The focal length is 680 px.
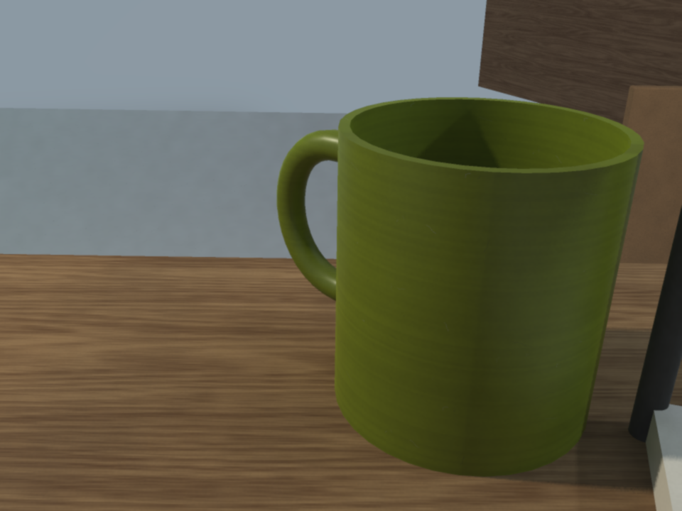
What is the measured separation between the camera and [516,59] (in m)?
5.168

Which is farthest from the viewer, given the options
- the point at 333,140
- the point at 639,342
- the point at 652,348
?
the point at 639,342

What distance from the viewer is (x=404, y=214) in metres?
0.158

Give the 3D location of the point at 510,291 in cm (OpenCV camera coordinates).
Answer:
(3.9, 0.8, 15.7)

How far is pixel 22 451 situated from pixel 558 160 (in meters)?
0.176

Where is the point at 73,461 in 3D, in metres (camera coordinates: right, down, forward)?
(-0.072, 0.056, 0.183)

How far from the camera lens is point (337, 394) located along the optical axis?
208 mm

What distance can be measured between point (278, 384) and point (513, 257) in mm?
95

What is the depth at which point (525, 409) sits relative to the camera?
173 millimetres

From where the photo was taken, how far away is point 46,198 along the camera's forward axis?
304.1cm

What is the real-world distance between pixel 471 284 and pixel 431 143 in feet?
0.244

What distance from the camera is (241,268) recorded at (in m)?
0.293

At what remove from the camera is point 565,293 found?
0.528ft

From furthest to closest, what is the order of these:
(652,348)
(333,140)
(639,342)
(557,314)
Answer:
(639,342) > (333,140) > (652,348) > (557,314)

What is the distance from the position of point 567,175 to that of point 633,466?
8.9 cm

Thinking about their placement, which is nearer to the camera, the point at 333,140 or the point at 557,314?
the point at 557,314

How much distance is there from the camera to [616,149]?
184mm

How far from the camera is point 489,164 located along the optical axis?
221 millimetres

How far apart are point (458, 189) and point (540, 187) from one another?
1.7cm

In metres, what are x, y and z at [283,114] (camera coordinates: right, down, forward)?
(-0.390, -0.950, 4.582)

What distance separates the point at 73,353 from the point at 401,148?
0.425 ft

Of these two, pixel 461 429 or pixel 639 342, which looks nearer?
pixel 461 429
